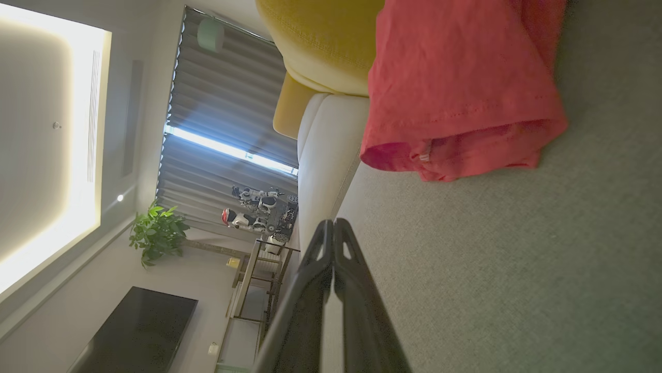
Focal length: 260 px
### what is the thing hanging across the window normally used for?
it's used to block out light and give some privacy.

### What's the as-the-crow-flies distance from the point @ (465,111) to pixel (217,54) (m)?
~3.988 m

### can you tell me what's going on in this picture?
it's a sideways view of a living room, with a gripper over a grey sofa that has a crumpled piece of fabric and a cushion on it.

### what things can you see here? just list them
red cloth, yellow cushion, grey sofa, plant, curtain, tv, gripper

